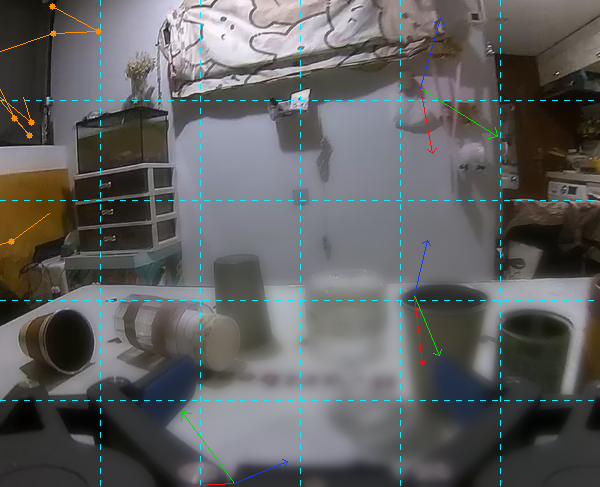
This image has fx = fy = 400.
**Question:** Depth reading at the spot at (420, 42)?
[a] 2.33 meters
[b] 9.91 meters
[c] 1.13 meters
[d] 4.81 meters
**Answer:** [c] 1.13 meters

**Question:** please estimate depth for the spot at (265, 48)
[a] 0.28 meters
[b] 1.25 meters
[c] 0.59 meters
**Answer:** [b] 1.25 meters

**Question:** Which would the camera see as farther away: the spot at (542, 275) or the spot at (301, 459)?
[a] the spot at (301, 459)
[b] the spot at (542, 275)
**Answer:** [b] the spot at (542, 275)

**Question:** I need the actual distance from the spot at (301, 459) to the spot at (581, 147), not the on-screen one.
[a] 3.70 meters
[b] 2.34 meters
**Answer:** [a] 3.70 meters

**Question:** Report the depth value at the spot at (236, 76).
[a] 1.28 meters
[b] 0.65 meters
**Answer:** [a] 1.28 meters

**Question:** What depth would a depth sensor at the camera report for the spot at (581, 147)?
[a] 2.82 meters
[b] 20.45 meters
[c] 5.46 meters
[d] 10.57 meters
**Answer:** [a] 2.82 meters

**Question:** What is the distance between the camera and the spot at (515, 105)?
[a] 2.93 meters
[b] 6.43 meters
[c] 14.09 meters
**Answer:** [a] 2.93 meters

